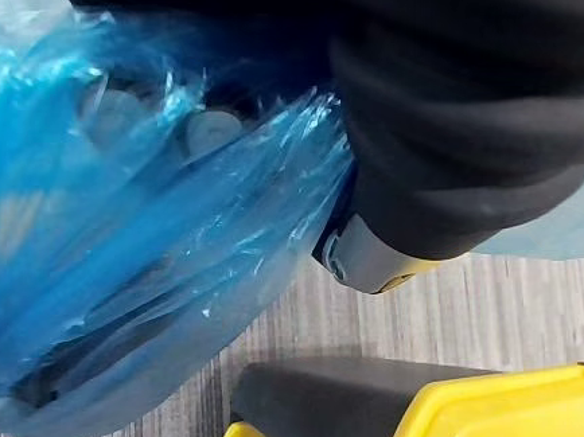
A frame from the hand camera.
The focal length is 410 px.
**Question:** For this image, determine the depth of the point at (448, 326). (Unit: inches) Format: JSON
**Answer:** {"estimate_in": 37.1}

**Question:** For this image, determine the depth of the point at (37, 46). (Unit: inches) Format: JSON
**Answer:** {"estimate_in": 3.4}

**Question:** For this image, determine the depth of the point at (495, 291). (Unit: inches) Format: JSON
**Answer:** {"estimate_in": 41.0}

